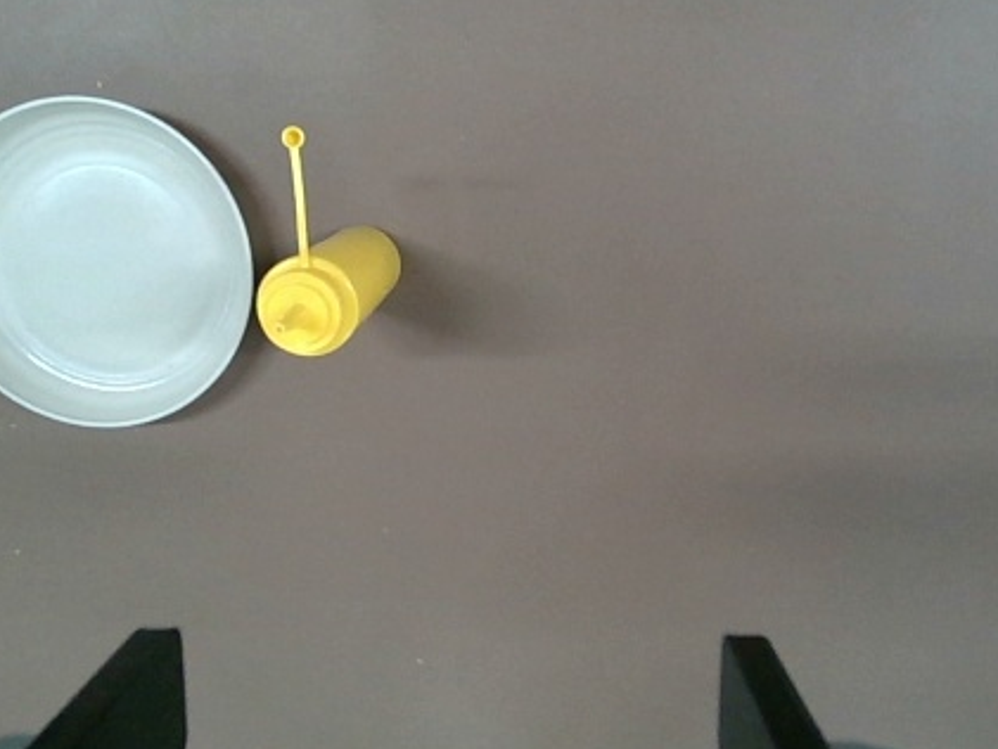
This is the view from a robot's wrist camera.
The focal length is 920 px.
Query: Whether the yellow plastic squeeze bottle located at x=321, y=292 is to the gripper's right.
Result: No
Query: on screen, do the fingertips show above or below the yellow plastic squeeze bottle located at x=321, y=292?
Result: In the photo, the fingertips are below the yellow plastic squeeze bottle located at x=321, y=292.
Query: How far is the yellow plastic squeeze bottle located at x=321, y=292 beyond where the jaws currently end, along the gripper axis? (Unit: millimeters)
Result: 254mm more.
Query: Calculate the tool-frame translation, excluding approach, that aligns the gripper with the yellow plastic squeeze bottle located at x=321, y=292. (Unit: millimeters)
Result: Move 76mm left and 44mm up.
